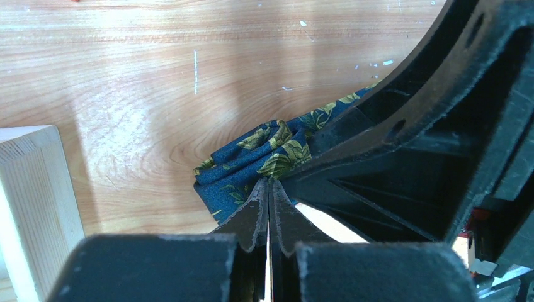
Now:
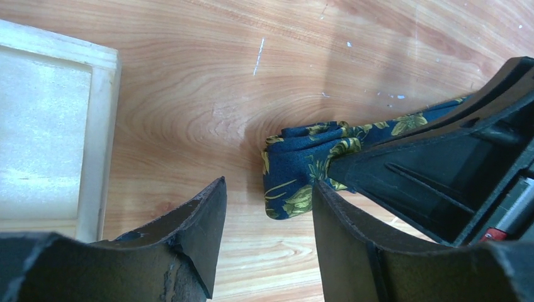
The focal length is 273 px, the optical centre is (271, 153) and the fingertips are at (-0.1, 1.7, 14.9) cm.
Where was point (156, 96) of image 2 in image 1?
[101, 143]
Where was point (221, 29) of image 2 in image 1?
[144, 57]
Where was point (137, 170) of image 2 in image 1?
[106, 213]
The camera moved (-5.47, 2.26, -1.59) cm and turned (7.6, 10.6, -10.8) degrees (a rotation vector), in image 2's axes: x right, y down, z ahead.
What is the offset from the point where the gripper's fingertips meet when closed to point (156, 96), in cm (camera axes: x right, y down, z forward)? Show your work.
In image 1: (101, 143)
Lens distortion: small
With the camera's turn undone = (101, 143) rotated by (-7.6, -10.6, 10.8) degrees = (24, 139)
Parallax in x = 24 - 156 = -132 px
Pixels from centre = 24 - 271 = -247 px
Depth = (focal length * move right - pixels from centre * move ahead) / parallax = (273 * (-5.47) - (-247) * (-1.59)) / (-132) = (-1493.31 - 392.73) / (-132) = -1886.04 / (-132) = 14.3 cm
Right of the camera = (x - centre x) * depth / focal length = (156 - 271) * 14.3 / 273 = -6.0 cm
Down from the camera = (y - centre y) * depth / focal length = (96 - 153) * 14.3 / 273 = -3.0 cm
From the fingertips = (right, down, depth) - fingertips = (-6.0, -3.0, 14.3) - (-0.1, 1.7, 14.9) = (-5.9, -4.7, -0.6) cm
Between the fingers? no
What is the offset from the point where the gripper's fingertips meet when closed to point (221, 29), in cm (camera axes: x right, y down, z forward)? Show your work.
In image 1: (144, 57)
Lens distortion: small
With the camera's turn undone = (144, 57) rotated by (-7.6, -10.6, 10.8) degrees = (103, 60)
Parallax in x = 103 - 221 = -118 px
Pixels from centre = 103 - 271 = -168 px
Depth = (focal length * move right - pixels from centre * move ahead) / parallax = (273 * (-5.47) - (-168) * (-1.59)) / (-118) = (-1493.31 - 267.12) / (-118) = -1760.43 / (-118) = 14.9 cm
Right of the camera = (x - centre x) * depth / focal length = (221 - 271) * 14.9 / 273 = -2.7 cm
Down from the camera = (y - centre y) * depth / focal length = (29 - 153) * 14.9 / 273 = -6.8 cm
From the fingertips = (right, down, depth) - fingertips = (-2.7, -6.8, 14.9) - (-0.1, 1.7, 14.9) = (-2.6, -8.5, 0.0) cm
Between the fingers? no
